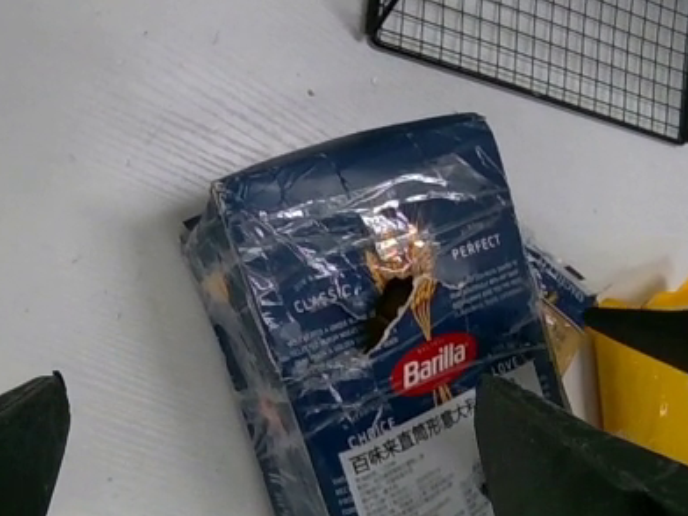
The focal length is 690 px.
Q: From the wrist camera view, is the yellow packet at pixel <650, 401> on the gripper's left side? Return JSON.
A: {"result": false}
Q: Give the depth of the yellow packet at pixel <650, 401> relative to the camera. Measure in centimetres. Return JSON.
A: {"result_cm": 41.6}
